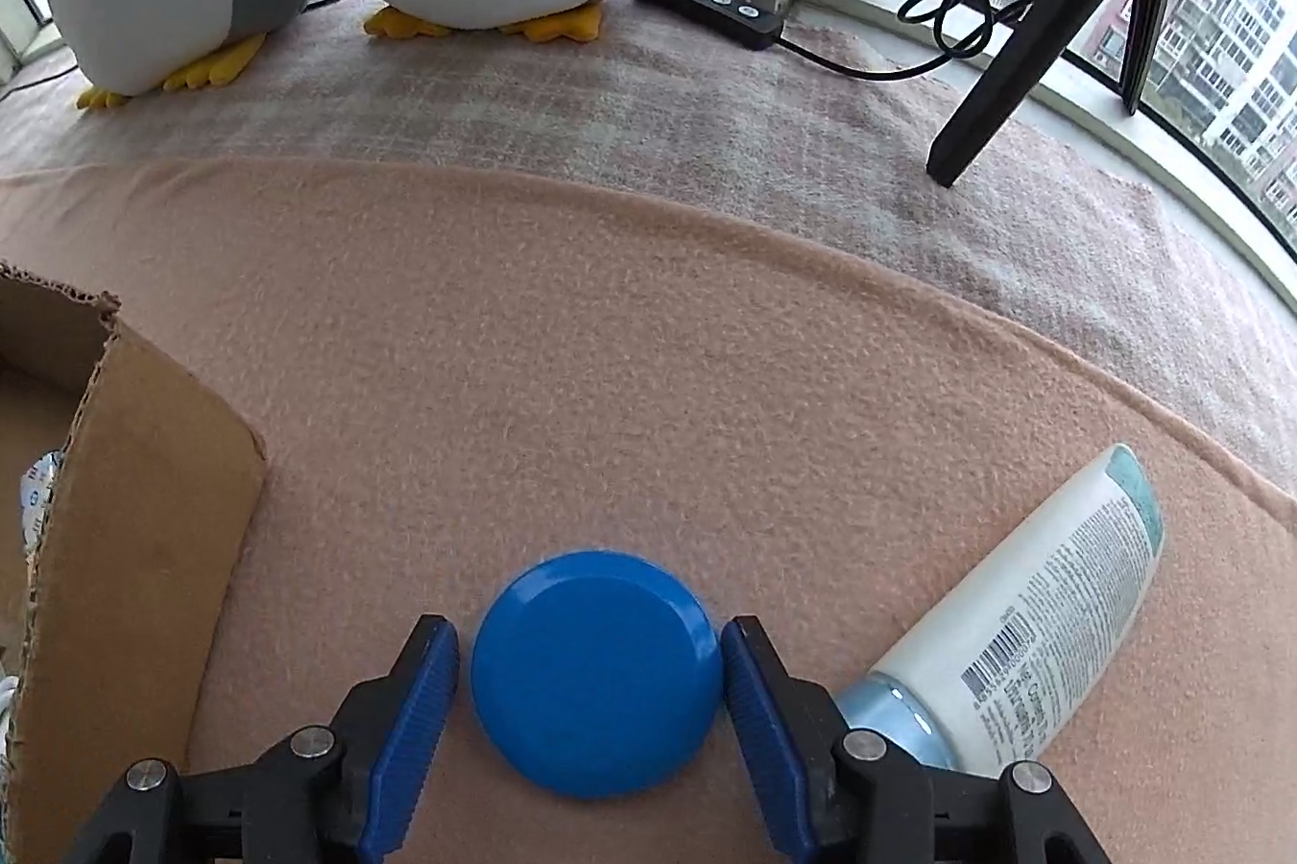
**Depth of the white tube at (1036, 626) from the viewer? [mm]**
I'd estimate 94mm.

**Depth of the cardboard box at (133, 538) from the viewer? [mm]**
I'd estimate 84mm.

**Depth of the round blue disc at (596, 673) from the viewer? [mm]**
I'd estimate 106mm.

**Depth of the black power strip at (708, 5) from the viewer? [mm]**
I'd estimate 184mm.

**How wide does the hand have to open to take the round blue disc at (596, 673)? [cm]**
That'd be about 4.8cm.

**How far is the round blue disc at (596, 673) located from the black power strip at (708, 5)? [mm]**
Just about 248mm.

